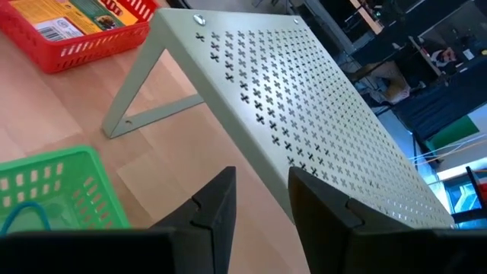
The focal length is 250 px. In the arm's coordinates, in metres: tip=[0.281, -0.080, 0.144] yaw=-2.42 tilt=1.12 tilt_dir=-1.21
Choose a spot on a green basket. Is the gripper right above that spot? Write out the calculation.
Green basket: at (58, 179)
Spot straight below the gripper: (145, 248)
Error right in the picture ≈ -0.081 m
Error up in the picture ≈ 0.032 m
Picture right, in the arm's axes = (cos(yaw), sin(yaw)) = (cos(-2.42), sin(-2.42)) = (-0.751, -0.661)
Picture up, in the arm's axes = (-sin(yaw), cos(yaw)) = (0.661, -0.751)
Move = error right × picture right + error up × picture up = -0.081 × (-0.751, -0.661) + 0.032 × (0.661, -0.751) = (0.082, 0.030) m
Target = tip + move = (0.281, -0.080) + (0.082, 0.030) = (0.363, -0.050) m
Length of the move = √(0.082² + 0.030²) = 0.087 m
Lined up (within 0.02 m)? 0.087 ≥ 0.02, so no
